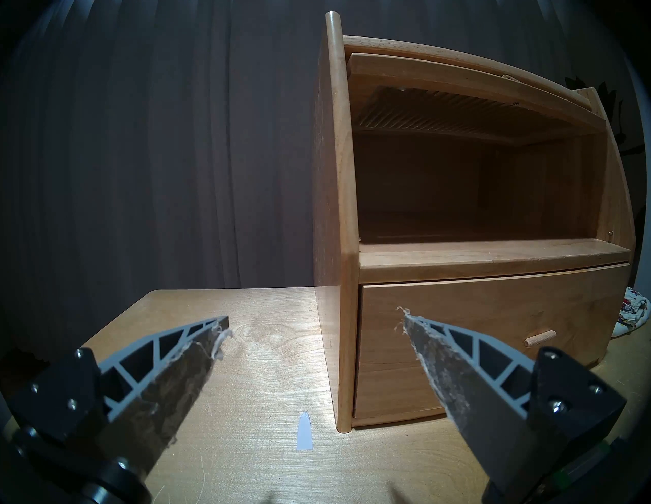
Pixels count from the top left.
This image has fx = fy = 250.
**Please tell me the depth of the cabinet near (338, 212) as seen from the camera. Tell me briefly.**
The camera sees the cabinet near (338, 212) at a depth of 18.0 cm.

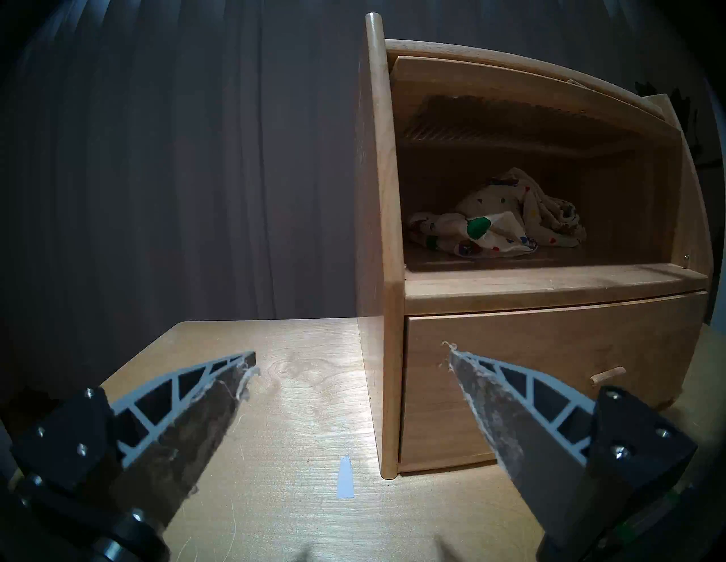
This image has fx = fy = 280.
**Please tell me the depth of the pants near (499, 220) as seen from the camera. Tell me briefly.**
The camera sees the pants near (499, 220) at a depth of 27.4 cm.

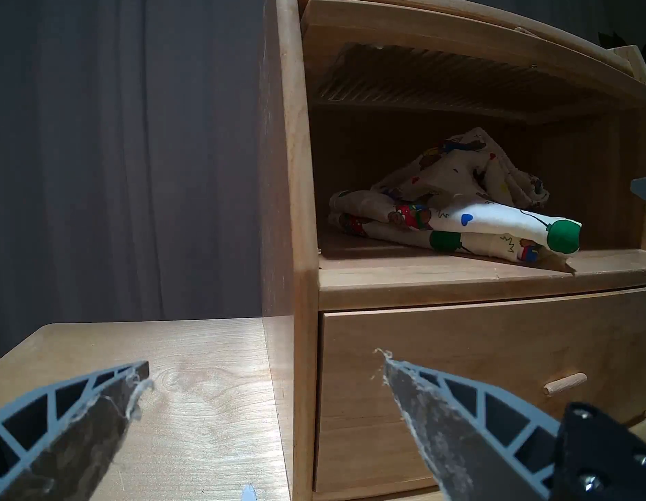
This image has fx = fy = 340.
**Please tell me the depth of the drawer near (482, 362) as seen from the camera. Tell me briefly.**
The camera sees the drawer near (482, 362) at a depth of 21.4 cm.

